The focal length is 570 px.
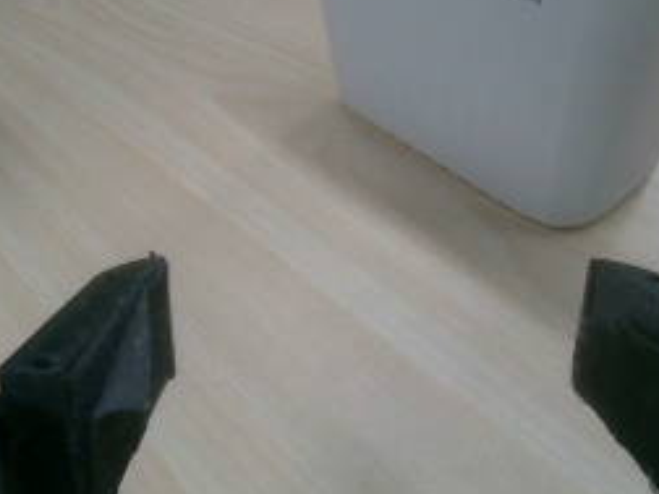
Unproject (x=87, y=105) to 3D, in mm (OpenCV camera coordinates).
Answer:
(-137, -80, 319)

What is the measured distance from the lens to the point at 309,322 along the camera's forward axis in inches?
8.18

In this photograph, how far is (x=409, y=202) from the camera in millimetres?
239

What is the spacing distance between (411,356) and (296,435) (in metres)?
0.046

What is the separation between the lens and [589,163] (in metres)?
0.188

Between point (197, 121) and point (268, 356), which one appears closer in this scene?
point (268, 356)

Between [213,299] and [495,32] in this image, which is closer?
[495,32]

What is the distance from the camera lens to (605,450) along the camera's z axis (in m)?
0.166

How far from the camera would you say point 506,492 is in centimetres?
16.2

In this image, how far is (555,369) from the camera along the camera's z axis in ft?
0.603

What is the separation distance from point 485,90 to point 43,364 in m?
0.167

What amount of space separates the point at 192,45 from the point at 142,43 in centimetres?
3.6

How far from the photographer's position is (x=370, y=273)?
0.717 ft

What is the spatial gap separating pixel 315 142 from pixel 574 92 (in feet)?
0.430

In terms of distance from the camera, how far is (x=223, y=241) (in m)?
0.239

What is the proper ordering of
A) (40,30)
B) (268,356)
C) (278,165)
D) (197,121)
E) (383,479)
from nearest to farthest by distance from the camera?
(383,479) < (268,356) < (278,165) < (197,121) < (40,30)

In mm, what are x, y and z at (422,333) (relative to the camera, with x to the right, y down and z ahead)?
(32, 30, 199)

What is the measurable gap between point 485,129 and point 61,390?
0.176 m

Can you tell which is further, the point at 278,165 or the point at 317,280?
the point at 278,165

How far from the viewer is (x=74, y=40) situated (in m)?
0.373

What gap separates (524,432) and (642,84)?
10.9cm

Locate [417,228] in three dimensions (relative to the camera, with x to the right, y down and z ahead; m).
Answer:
(0.035, -0.007, 0.229)

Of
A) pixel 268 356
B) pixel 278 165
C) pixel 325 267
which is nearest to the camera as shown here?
pixel 268 356
